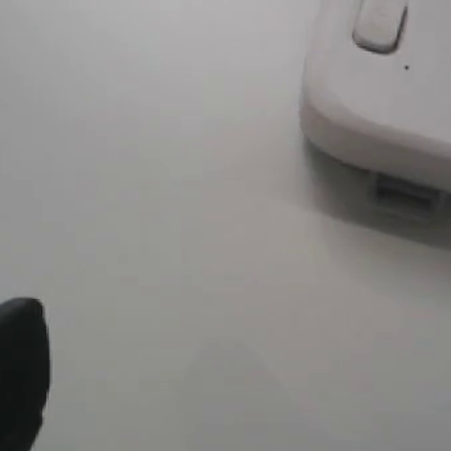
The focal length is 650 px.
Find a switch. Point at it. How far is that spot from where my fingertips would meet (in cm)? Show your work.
Where the fingertips would meet: pixel (315, 366), depth ≈ 12.0 cm
Switch: pixel (382, 9), depth ≈ 16.1 cm
Ahead = object depth − fingertip depth = 16.1 − 12.0 = 4.1 cm
Right of the fingertips ≈ 1.7 cm
Down from the fingertips ≈ -7.7 cm
Total distance = √(ahead² + right² + down²) = √(4.1² + 1.7² + (-7.7)²) = 8.9 cm
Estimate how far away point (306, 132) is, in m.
0.166
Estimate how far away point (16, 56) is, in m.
0.193
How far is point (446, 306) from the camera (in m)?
0.173
